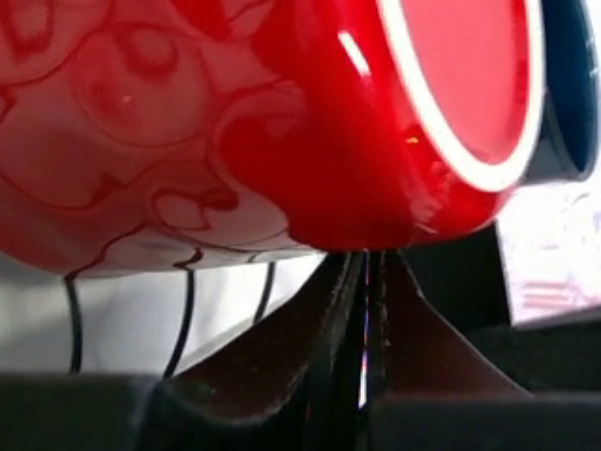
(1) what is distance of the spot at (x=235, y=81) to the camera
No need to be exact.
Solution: 9 cm
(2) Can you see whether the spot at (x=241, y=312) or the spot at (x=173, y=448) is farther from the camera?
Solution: the spot at (x=241, y=312)
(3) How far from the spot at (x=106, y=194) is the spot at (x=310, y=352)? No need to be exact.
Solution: 4 cm
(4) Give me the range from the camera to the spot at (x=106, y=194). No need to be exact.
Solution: 11 cm
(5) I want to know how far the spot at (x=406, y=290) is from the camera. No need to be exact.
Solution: 11 cm
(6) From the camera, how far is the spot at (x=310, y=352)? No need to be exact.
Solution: 9 cm
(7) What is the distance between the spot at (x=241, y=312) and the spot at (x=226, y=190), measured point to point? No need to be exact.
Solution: 14 cm
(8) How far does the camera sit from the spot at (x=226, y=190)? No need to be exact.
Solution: 10 cm
